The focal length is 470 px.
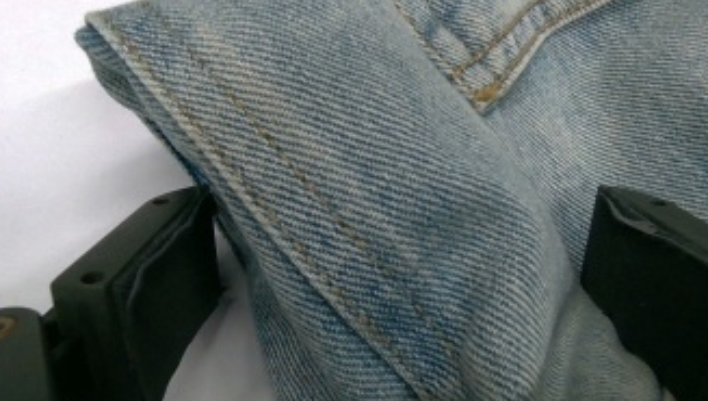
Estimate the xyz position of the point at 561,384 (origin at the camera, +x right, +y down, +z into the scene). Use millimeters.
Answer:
(31, 28, 69)

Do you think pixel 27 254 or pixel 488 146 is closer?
pixel 488 146

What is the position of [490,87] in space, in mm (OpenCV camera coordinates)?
(26, -21, 87)

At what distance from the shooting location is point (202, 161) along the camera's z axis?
2.57 inches

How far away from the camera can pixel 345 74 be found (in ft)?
0.22

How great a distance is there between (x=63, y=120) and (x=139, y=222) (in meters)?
0.05

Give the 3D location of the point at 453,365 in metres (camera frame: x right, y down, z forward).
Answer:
(0.014, 0.023, 0.066)

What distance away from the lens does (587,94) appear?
3.75 inches

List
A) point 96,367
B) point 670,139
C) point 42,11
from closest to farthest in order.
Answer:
point 96,367
point 670,139
point 42,11

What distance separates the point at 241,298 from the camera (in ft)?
0.31

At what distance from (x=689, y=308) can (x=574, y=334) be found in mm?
18

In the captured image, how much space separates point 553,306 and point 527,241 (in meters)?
0.01

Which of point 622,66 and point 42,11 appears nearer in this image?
point 622,66

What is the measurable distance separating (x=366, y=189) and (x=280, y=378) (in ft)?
0.14

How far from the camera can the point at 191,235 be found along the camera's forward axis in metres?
0.08

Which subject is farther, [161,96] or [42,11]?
[42,11]

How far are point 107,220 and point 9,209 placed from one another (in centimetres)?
2.0

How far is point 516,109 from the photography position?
9.3 centimetres

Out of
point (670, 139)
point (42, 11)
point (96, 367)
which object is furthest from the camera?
point (42, 11)

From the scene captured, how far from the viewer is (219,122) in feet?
0.21

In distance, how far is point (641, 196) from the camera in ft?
0.27

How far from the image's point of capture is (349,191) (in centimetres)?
6.6

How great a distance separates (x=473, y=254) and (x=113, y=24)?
0.06m
